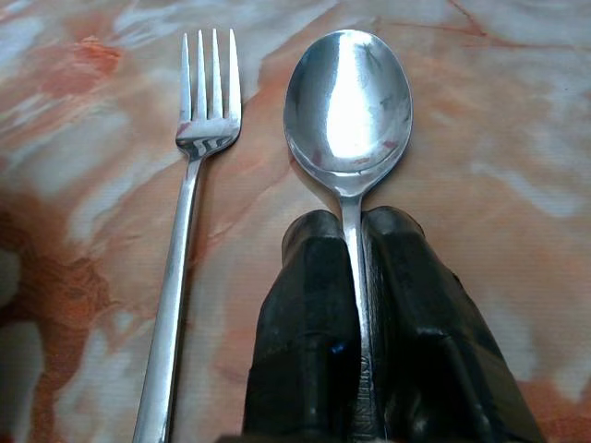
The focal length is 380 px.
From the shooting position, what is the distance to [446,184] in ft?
0.371

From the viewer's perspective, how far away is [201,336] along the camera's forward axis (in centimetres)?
9.7

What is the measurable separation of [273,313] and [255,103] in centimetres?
9.3

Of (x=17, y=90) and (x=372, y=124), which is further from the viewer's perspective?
(x=17, y=90)

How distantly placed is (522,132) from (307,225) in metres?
0.080

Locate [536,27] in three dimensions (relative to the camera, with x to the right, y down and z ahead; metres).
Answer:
(0.097, -0.077, 0.149)

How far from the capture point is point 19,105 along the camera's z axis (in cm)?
16.1

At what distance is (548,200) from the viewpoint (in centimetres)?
10.8

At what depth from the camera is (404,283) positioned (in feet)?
0.237

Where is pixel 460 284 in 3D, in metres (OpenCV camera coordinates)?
(0.036, 0.014, 0.081)

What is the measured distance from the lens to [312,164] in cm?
12.5

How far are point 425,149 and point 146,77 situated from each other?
120 mm

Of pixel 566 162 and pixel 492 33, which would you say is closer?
pixel 566 162

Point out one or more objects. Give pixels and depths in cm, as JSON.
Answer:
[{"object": "spoon", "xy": [348, 102], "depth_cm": 12.7}]

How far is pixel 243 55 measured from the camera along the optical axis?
0.158m

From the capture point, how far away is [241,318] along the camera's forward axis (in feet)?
0.322

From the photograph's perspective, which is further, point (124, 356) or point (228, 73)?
point (228, 73)

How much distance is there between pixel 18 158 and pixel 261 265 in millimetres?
110
